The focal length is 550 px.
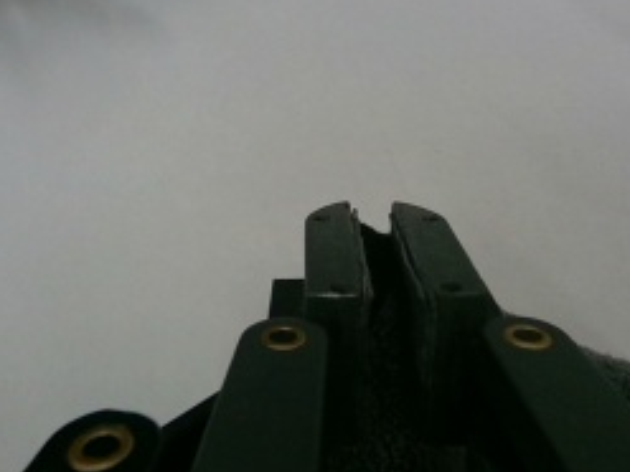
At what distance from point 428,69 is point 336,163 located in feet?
0.190

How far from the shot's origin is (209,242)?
178 millimetres

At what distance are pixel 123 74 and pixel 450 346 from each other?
0.645 ft

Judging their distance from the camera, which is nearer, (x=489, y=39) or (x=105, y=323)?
(x=105, y=323)

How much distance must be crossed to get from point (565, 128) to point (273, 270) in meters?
0.113

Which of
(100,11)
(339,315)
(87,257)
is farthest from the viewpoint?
(100,11)

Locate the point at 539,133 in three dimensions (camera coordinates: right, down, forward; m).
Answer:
(0.078, -0.036, 0.190)

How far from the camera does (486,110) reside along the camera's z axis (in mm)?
198

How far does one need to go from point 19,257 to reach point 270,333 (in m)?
0.142

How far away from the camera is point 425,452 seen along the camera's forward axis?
81mm

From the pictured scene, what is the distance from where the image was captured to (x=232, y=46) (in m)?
0.229

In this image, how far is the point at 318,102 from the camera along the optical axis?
0.207 metres

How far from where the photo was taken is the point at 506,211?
0.570ft

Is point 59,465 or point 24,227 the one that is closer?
point 59,465

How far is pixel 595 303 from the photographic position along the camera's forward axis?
15.5cm

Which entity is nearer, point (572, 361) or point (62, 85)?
point (572, 361)

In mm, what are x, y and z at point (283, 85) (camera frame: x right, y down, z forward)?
(-12, -59, 214)

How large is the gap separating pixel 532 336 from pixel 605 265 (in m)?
0.107

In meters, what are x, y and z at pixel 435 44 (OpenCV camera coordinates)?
(0.049, -0.078, 0.219)

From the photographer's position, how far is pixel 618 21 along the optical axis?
21.6 cm

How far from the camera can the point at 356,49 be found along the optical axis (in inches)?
8.72

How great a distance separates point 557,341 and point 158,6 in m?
0.240

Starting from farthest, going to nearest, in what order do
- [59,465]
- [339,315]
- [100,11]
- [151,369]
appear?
[100,11]
[151,369]
[339,315]
[59,465]
